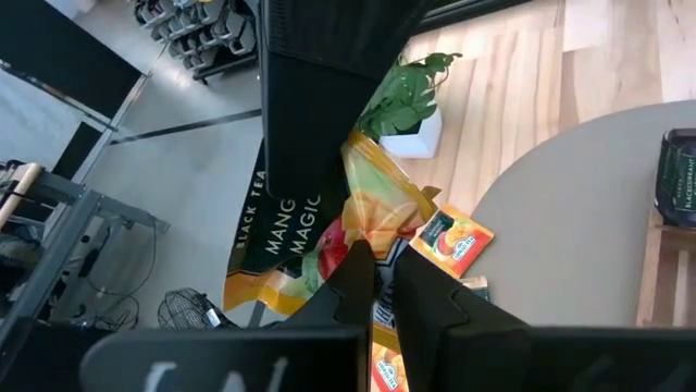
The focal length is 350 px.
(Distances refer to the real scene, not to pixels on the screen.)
Give an estimate of the distance between the spot at pixel (106, 311) and the spot at pixel (644, 182). Round it.
Answer:
Taking depth into account, the spot at pixel (106, 311) and the spot at pixel (644, 182) are 2.9m apart.
Give an estimate of the distance between the spot at pixel (94, 195) and the spot at pixel (404, 100). Round it.
Answer:
Taking depth into account, the spot at pixel (94, 195) and the spot at pixel (404, 100) are 2.5m apart.
Give an estimate of the distance between the spot at pixel (132, 103) and the spot at pixel (546, 85). Round it.
Answer:
Taking depth into account, the spot at pixel (132, 103) and the spot at pixel (546, 85) are 5.0m apart.
depth from camera for the spot at pixel (546, 85)
Round it.
Answer:
The spot at pixel (546, 85) appears at a camera distance of 0.4m.
Order the spot at pixel (132, 103) and the spot at pixel (644, 182) by distance to the camera: which is closest?
Answer:
Weighing the spot at pixel (132, 103) against the spot at pixel (644, 182) for camera distance, the nearer is the spot at pixel (644, 182).
